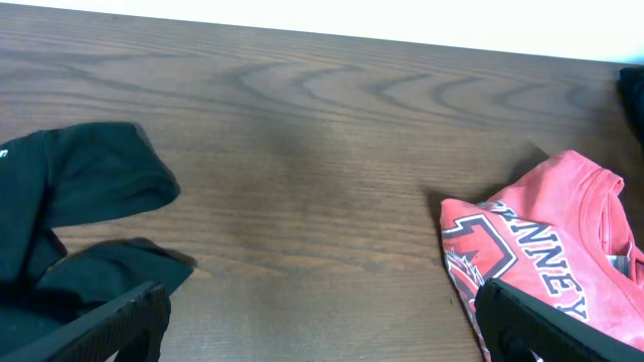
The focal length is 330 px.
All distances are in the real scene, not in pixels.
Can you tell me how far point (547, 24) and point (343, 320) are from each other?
1.743 feet

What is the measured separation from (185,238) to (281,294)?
0.377 ft

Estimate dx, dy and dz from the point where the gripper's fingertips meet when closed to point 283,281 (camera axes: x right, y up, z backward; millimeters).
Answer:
(-42, -70, -244)

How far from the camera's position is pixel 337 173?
400 millimetres

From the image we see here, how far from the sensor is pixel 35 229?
0.970 ft

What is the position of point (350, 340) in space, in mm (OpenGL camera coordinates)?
(26, -160, -326)

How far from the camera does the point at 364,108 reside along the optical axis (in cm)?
44.9

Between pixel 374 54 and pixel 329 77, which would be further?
pixel 374 54

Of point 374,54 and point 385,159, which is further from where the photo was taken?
point 374,54

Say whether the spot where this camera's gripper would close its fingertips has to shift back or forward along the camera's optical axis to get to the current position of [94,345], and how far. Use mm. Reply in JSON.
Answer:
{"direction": "back", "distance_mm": 30}

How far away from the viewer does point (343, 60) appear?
477 millimetres

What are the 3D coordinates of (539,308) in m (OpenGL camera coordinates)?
(0.048, -0.028, -0.072)

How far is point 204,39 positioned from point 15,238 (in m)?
0.32

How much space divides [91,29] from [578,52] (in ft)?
2.49

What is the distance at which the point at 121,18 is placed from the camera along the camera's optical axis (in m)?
0.44

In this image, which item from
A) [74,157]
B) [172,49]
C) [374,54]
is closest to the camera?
[74,157]

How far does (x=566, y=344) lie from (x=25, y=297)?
0.38 meters

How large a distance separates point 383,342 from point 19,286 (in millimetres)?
337

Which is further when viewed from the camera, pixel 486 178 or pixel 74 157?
pixel 486 178

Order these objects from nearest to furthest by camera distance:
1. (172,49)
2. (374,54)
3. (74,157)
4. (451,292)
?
(74,157) → (451,292) → (172,49) → (374,54)

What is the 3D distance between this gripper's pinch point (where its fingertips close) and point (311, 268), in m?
0.26

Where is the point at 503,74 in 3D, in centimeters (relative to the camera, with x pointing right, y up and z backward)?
(28.9, 17.2, -52.4)

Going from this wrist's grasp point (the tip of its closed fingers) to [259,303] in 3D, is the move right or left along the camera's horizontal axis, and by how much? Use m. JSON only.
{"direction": "left", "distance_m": 0.065}

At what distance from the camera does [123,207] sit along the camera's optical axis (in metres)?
0.33

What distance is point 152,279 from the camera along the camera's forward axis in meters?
0.30

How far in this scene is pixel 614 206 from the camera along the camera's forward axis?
0.36 m

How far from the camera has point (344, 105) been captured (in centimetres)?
44.5
